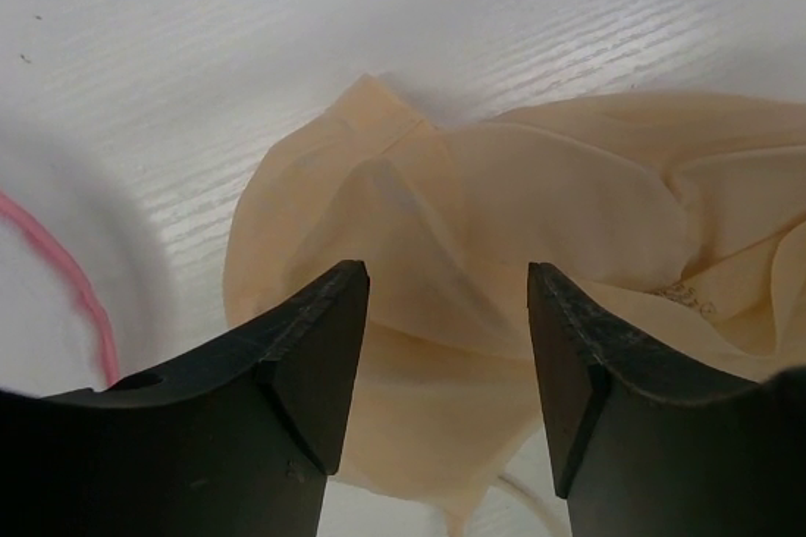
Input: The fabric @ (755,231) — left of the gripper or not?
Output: no
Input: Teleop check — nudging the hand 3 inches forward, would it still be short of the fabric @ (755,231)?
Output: no
